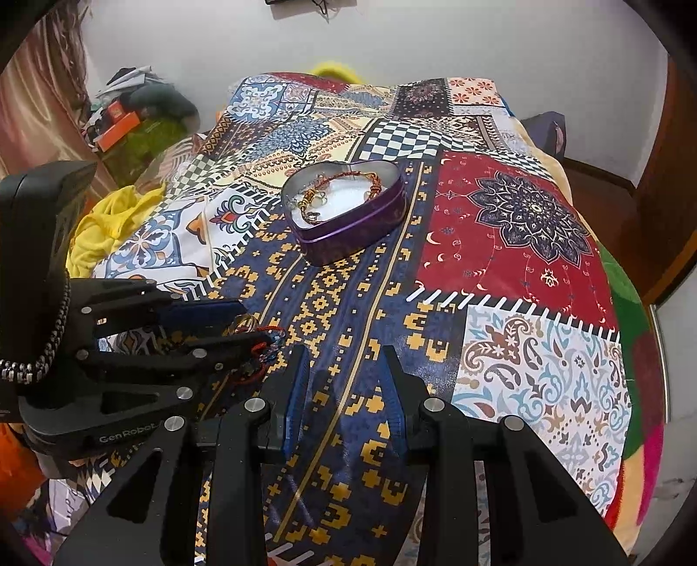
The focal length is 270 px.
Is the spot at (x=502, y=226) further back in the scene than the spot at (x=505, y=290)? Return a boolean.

true

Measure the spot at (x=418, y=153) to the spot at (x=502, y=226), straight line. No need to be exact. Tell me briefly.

About 131 millimetres.

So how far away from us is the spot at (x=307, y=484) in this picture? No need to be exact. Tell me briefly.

Its depth is about 99 millimetres.

